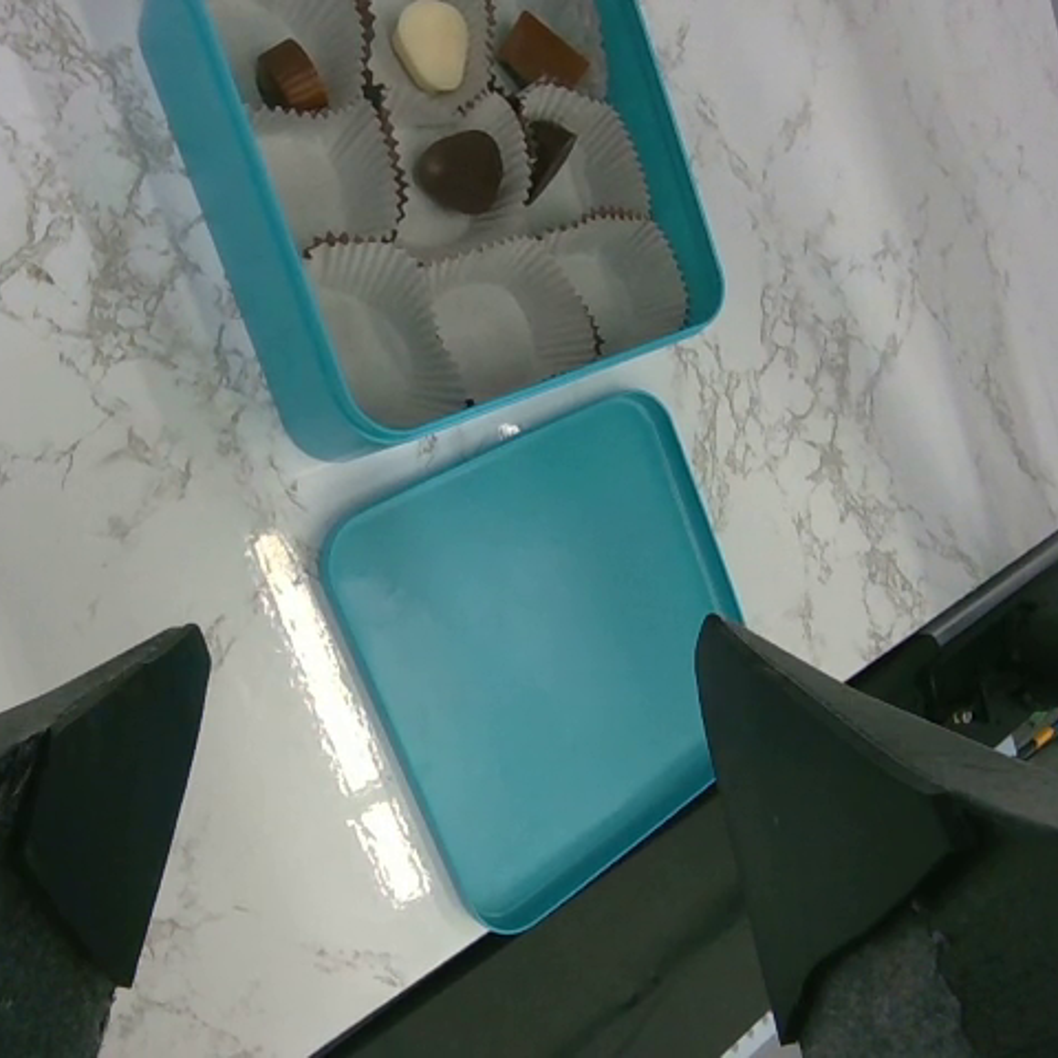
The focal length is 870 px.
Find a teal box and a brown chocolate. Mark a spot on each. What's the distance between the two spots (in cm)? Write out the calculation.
Teal box: pixel (322, 417), depth ≈ 29.3 cm
Brown chocolate: pixel (289, 78), depth ≈ 30.5 cm
Gap in the image plane ≈ 12.4 cm
Depth gap = 30.5 − 29.3 = 1.2 cm
Total distance = √(gap in the image plane² + depth gap²) = √(12.4² + 1.2²) = 12.5 cm
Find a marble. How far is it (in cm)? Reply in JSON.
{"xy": [18, 461], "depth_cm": 28.3}
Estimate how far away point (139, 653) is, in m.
0.13
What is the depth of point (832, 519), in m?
0.47
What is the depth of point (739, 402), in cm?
44.2
